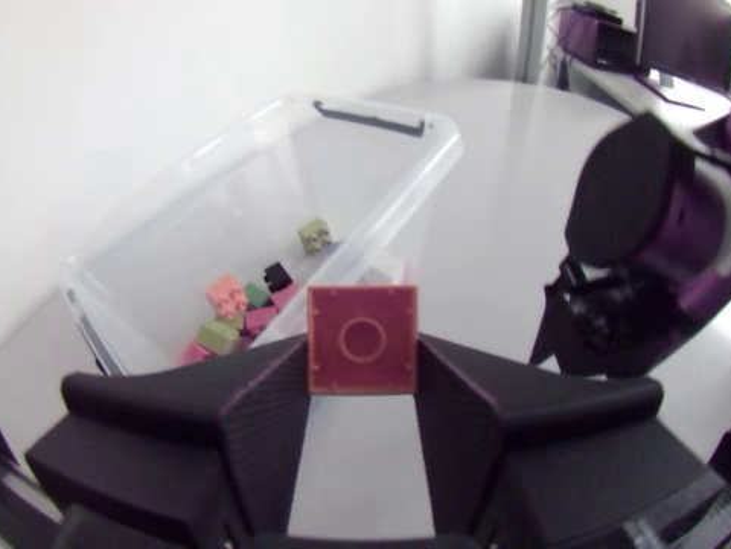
<question>How much distance separates the camera from the container near (440, 145)?</question>
<answer>about 0.220 m</answer>
<question>Which has the larger distance to the camera, pixel (349, 337) or pixel (128, 261)?</question>
<answer>pixel (128, 261)</answer>
<question>Distance of pixel (354, 70) from the lens?</question>
<answer>about 0.646 m</answer>
<question>In three-dimensional space, how far apart are pixel (128, 261) and the red brick near (363, 339)?</question>
<answer>about 0.225 m</answer>
<question>Could you estimate how far the red brick near (363, 339) is from the camera?</question>
<answer>about 0.099 m</answer>
<question>What distance separates pixel (157, 346) from the camera?</question>
<answer>about 0.266 m</answer>
